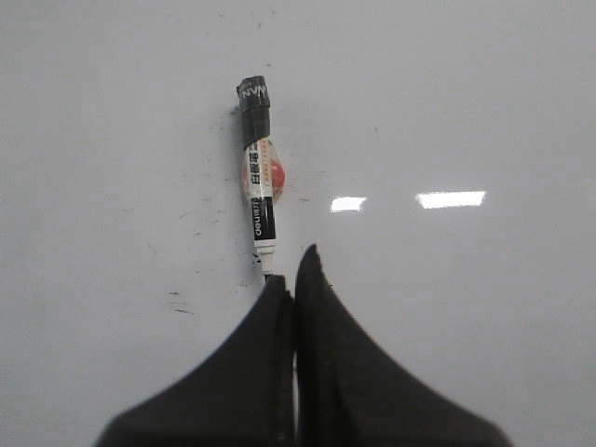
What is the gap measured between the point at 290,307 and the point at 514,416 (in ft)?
0.899

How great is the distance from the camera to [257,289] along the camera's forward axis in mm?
315

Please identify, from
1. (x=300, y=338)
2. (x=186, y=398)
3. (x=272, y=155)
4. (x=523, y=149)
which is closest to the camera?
(x=186, y=398)

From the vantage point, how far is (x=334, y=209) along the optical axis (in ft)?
1.044

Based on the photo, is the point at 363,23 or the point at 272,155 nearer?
the point at 272,155

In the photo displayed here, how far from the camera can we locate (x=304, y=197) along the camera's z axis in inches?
12.52

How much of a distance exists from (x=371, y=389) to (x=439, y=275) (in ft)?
0.869

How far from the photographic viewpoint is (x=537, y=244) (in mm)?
320

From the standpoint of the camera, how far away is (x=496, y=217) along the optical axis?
321 millimetres

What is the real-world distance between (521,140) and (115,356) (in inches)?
12.52

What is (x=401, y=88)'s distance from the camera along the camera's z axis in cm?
32.4

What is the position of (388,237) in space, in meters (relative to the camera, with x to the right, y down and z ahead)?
(0.063, 0.024, 0.319)

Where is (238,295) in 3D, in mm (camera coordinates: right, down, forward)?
(-41, 64, 314)

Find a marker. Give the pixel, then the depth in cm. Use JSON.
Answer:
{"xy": [258, 171], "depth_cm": 29.1}

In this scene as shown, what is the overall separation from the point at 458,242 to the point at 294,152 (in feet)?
0.428

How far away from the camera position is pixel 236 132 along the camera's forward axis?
31.8 cm

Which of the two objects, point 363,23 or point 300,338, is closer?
point 300,338

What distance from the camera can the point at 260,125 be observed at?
0.293 meters
